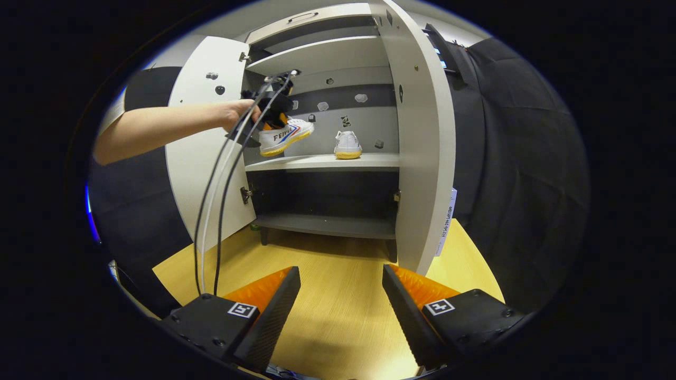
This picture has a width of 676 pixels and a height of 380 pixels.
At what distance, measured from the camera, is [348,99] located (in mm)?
564

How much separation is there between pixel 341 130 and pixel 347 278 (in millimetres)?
592

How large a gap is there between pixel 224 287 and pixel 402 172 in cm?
60.2

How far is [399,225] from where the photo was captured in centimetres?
33.8

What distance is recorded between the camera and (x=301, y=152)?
27.50 inches

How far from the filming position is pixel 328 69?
51.1 cm

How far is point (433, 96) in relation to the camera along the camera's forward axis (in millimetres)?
96

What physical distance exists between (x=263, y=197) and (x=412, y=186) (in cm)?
53.5

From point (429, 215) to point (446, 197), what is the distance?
2.7 cm

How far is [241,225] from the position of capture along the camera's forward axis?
1.525ft

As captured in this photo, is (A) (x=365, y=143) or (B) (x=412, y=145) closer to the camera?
(B) (x=412, y=145)

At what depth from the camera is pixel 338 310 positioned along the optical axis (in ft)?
0.979

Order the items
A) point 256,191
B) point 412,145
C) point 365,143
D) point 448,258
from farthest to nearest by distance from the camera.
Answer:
point 365,143 > point 256,191 > point 448,258 > point 412,145

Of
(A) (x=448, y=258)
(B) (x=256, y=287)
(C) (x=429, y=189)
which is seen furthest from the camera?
(A) (x=448, y=258)

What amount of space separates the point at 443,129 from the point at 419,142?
73 millimetres

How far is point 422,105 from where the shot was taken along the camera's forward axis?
13.2 centimetres

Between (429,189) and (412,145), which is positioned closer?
(429,189)

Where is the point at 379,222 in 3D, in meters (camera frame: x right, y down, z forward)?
(0.117, 0.093, 0.468)

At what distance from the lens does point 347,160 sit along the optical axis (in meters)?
0.405

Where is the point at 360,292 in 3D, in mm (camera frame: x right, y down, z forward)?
(54, 279, 353)

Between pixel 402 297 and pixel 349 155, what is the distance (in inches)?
14.25

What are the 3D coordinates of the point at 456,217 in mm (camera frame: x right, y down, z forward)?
(707, 154, 818)

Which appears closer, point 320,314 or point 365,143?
point 320,314
